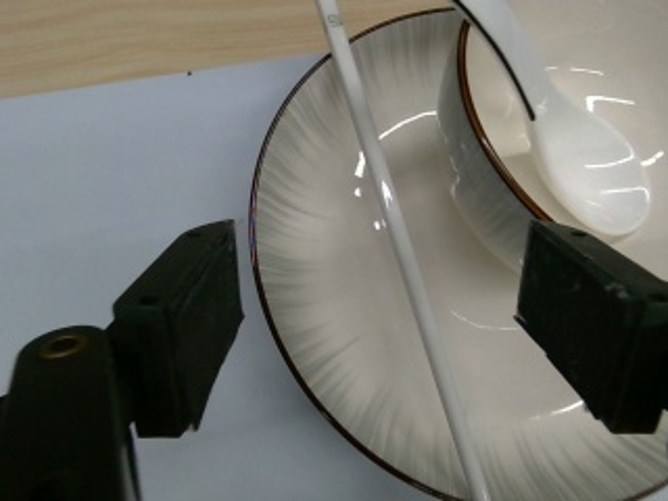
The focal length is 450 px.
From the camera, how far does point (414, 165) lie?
18.0 centimetres

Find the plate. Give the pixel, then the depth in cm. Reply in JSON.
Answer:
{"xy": [328, 345], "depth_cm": 15.1}

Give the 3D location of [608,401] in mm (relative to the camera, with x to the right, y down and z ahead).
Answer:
(46, 26, 74)

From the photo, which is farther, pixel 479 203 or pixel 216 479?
pixel 216 479

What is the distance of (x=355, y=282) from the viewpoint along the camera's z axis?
16.4 centimetres

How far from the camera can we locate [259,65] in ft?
0.649

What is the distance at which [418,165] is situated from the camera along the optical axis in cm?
18.0

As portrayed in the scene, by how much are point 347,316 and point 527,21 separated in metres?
0.113

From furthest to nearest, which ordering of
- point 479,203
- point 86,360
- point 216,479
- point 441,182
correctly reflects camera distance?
point 441,182
point 216,479
point 479,203
point 86,360

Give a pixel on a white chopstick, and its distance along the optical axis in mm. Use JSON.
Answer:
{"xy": [401, 259], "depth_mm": 166}

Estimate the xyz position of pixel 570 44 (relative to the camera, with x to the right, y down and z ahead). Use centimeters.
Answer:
(8.0, -6.9, 14.9)

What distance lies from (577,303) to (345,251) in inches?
3.77

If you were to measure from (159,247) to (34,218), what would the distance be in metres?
0.047

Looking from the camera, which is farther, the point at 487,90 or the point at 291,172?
the point at 291,172

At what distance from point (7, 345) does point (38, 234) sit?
0.132 feet

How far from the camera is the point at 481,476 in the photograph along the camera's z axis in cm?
13.0

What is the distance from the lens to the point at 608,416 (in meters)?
0.074

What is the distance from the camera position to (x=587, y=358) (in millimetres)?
78

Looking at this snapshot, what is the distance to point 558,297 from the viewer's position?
0.282 ft
